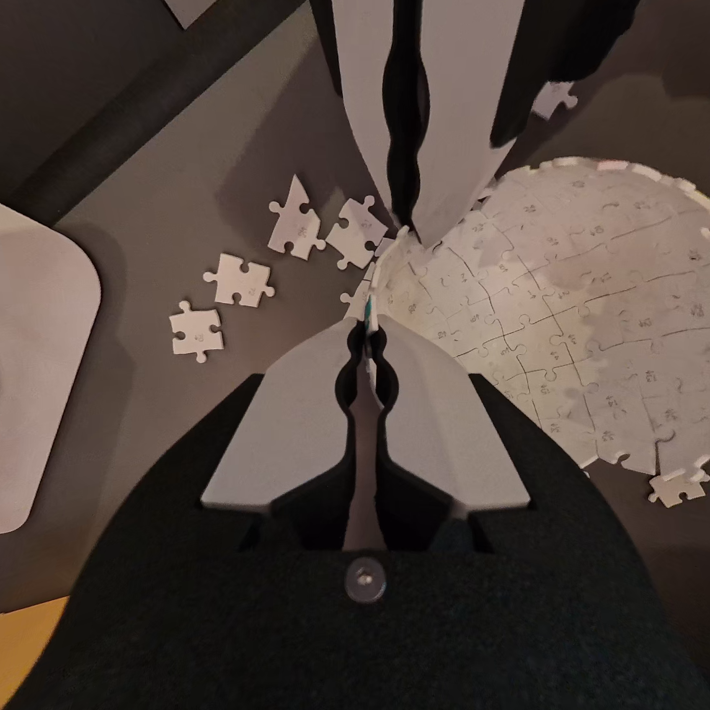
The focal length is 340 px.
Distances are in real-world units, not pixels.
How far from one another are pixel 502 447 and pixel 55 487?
1.003ft

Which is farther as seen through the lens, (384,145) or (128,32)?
(128,32)

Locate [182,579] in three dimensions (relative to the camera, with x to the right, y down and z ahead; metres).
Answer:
(-0.026, 0.034, 0.054)

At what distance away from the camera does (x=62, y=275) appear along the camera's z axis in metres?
0.201

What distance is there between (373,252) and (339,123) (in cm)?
6.8

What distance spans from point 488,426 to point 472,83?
88mm

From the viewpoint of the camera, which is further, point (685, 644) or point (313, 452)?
point (685, 644)

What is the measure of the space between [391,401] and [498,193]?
0.105m

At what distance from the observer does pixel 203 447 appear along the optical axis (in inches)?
2.99

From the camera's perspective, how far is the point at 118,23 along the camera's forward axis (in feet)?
0.545

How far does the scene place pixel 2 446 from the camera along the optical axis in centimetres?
23.6

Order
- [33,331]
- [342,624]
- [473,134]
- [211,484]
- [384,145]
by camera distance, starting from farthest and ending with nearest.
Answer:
[33,331] > [384,145] > [473,134] > [211,484] > [342,624]

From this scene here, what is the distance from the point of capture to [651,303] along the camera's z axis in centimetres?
13.6

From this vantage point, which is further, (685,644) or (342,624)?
(685,644)

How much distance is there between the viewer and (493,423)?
79 millimetres

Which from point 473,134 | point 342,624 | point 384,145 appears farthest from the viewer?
point 384,145

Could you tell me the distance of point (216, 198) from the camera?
0.615 feet

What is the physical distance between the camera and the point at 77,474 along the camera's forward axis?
0.245 metres

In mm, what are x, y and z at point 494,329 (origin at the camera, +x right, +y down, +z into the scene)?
(82, -15, 192)

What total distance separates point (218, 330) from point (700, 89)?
0.949ft

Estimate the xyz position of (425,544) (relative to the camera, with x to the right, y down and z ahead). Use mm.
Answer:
(52, 135, 242)

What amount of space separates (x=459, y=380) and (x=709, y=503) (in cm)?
27.7

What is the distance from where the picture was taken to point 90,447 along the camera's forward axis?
238 mm
